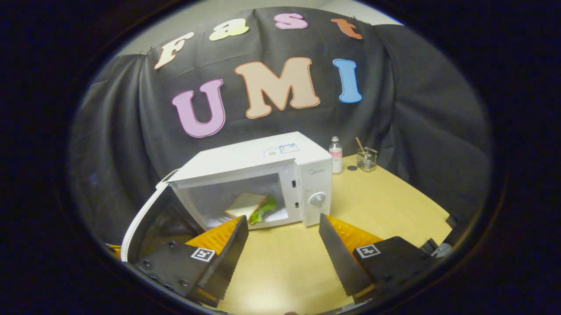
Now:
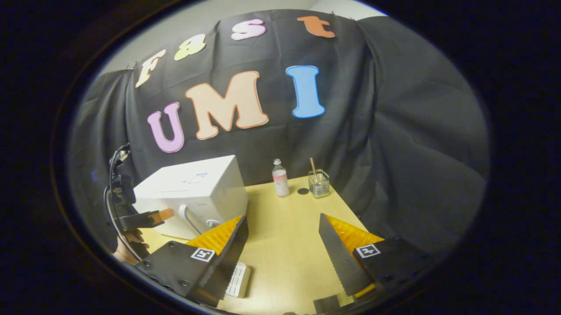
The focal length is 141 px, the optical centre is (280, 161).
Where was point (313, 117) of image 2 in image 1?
[354, 102]
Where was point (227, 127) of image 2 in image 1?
[281, 107]
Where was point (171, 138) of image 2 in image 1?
[206, 120]
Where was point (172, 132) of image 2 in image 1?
[210, 113]
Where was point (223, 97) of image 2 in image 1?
[279, 77]
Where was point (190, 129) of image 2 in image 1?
[233, 109]
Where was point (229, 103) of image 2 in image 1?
[284, 83]
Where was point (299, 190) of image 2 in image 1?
[348, 168]
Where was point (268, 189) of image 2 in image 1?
hidden
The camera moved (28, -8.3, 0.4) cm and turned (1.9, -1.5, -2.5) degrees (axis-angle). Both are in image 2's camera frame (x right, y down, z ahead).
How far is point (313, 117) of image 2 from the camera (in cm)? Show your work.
In image 1: (354, 102)
Lens distortion: too large to triangulate
Depth ≈ 63.8 cm
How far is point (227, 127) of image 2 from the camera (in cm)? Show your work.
In image 1: (281, 107)
Lens distortion: too large to triangulate
Depth ≈ 61.4 cm
